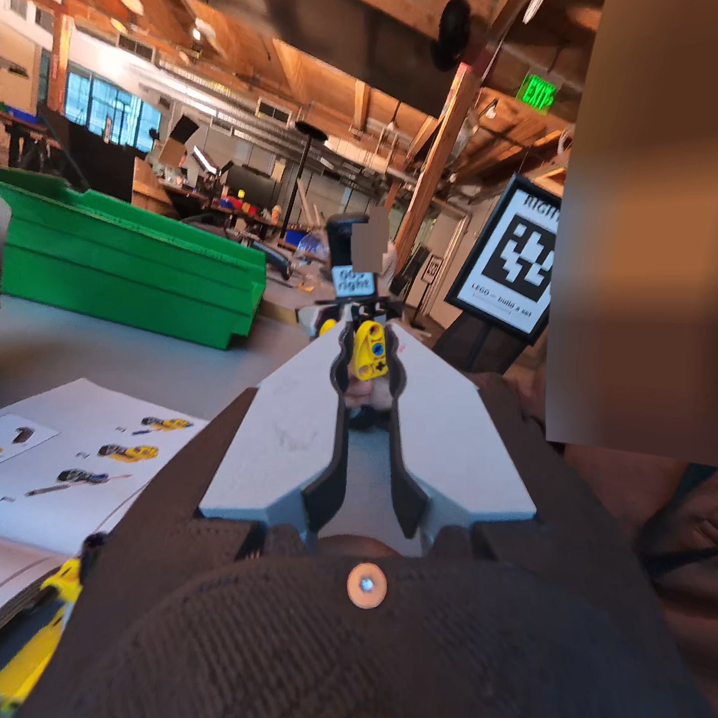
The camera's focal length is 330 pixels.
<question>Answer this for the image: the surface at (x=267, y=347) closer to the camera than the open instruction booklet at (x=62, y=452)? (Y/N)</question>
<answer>N</answer>
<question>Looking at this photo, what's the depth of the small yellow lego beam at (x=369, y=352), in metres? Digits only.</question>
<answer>0.14</answer>
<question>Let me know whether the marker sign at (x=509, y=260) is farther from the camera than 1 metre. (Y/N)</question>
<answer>N</answer>
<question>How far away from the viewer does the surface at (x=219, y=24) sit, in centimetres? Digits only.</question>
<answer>454</answer>
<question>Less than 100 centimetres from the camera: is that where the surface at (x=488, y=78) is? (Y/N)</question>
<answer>N</answer>
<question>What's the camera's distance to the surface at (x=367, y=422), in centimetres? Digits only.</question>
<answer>34</answer>
